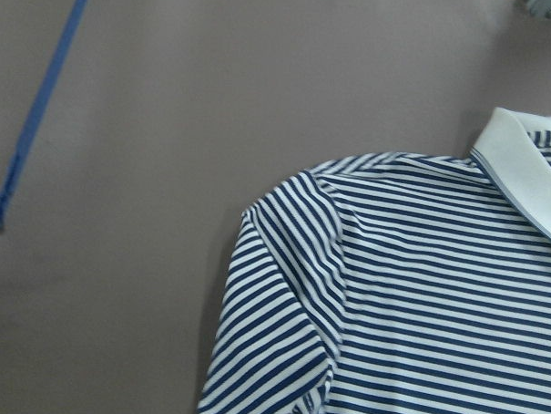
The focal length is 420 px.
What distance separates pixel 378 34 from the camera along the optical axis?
340mm

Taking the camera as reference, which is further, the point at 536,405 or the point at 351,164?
the point at 351,164

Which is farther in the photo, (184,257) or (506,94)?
(506,94)

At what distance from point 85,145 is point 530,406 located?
300mm

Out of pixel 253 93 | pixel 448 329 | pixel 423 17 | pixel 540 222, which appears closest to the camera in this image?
pixel 448 329

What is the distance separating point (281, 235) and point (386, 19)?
21.5 cm

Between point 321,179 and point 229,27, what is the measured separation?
15.4 cm

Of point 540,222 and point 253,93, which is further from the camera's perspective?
point 253,93

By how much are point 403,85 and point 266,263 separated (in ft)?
0.593

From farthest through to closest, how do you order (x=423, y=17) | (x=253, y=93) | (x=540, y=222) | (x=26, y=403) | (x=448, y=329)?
1. (x=423, y=17)
2. (x=253, y=93)
3. (x=540, y=222)
4. (x=448, y=329)
5. (x=26, y=403)

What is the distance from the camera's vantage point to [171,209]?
259 mm

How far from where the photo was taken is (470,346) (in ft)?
0.756

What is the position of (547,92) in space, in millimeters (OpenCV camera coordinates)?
(208, -88, 324)

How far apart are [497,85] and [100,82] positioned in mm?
293

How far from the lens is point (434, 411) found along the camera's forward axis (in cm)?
21.5

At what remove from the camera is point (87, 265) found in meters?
0.240

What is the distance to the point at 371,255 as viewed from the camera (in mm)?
250

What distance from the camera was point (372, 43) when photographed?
0.335m

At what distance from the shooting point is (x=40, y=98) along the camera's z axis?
0.950 feet

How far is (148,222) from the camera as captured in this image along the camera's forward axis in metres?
0.254

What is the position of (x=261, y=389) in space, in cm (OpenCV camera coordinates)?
(-0.6, 8.2, 19.0)

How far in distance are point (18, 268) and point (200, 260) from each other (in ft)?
0.331

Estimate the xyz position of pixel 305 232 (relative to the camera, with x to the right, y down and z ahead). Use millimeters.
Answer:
(17, 14, 244)
